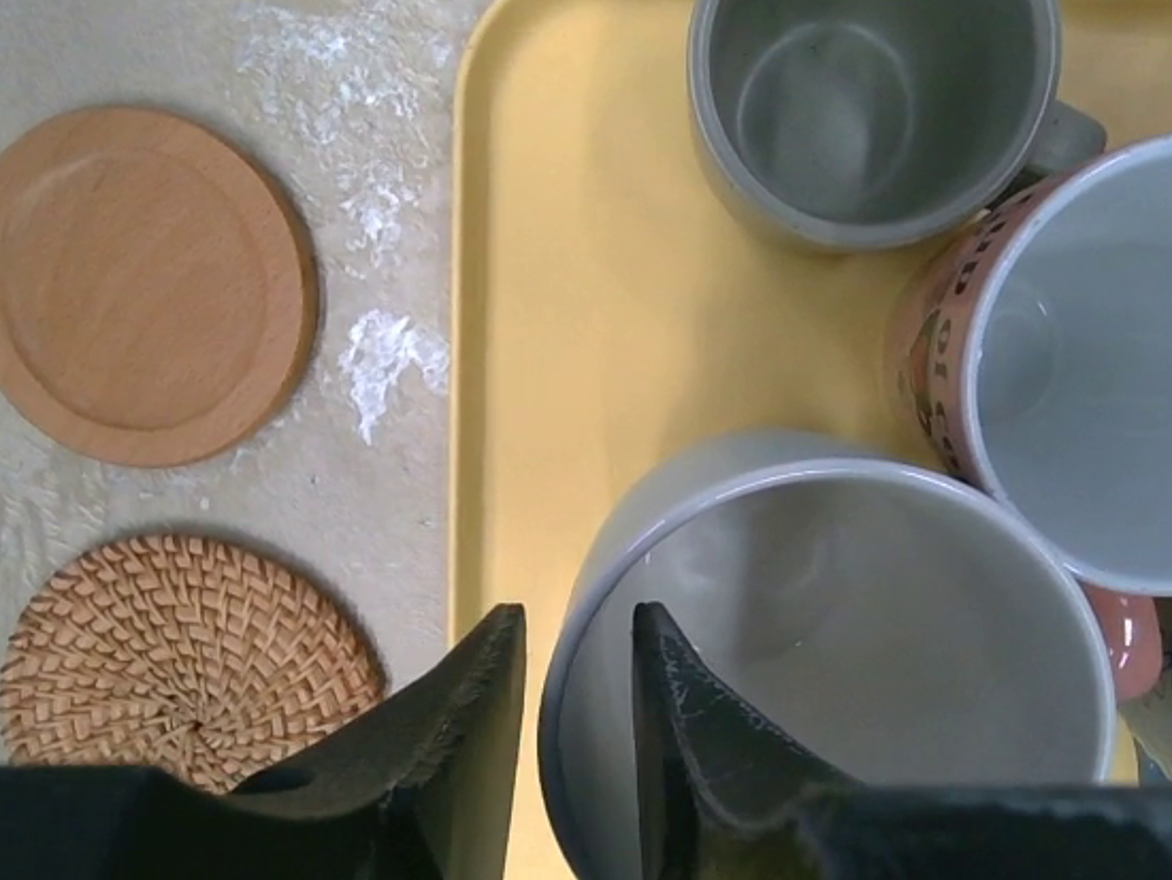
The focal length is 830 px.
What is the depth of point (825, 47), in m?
0.189
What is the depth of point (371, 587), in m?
0.226
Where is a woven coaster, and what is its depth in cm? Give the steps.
Position in the image: (180, 655)
Edge pixels: (14, 636), (385, 690)
Size in the image = √((385 - 14)² + (690 - 636)²) = 375 px
Real size ≈ 10.3 cm
Depth = focal length × real size / size in the image = 830 × 10.3 / 375 = 22.8 cm
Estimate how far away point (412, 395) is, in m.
0.217
